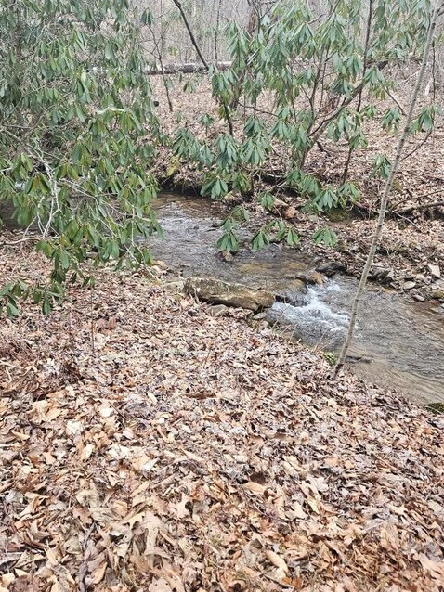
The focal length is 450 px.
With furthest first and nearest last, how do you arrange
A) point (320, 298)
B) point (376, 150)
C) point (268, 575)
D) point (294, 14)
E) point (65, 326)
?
point (376, 150) → point (320, 298) → point (294, 14) → point (65, 326) → point (268, 575)

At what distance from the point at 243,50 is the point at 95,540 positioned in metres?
5.56

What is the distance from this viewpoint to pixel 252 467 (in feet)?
8.93

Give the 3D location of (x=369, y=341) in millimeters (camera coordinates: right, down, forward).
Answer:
(1809, 546, 5639)

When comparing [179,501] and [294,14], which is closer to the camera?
[179,501]

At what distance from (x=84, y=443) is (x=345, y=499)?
4.97 feet

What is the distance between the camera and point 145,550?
2.08 meters

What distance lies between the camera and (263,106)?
489 inches

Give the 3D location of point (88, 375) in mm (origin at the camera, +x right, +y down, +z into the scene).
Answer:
(-984, 581, 3314)

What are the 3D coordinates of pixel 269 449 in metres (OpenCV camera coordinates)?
(0.30, 0.97, 2.93)

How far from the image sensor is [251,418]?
128 inches

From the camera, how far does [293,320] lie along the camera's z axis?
601 cm

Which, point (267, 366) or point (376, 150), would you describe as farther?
point (376, 150)

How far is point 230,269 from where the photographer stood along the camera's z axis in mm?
7285

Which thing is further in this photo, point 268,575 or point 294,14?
point 294,14

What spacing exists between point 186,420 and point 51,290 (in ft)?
4.32

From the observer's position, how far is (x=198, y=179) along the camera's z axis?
10.1 metres

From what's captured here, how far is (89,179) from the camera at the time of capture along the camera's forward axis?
337 cm

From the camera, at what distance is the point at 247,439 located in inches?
118

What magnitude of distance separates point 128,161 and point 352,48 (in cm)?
327

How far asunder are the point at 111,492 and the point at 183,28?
1621cm

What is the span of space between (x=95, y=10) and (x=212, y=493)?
6.27 metres

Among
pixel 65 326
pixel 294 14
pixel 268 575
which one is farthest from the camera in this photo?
pixel 294 14
